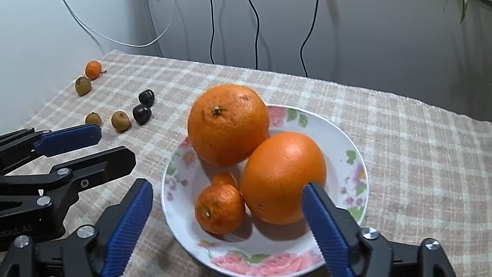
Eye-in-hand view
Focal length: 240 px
The mandarin is approximately 0.04 meters in width.
For the mandarin versus the floral plate, the deeper object is the floral plate.
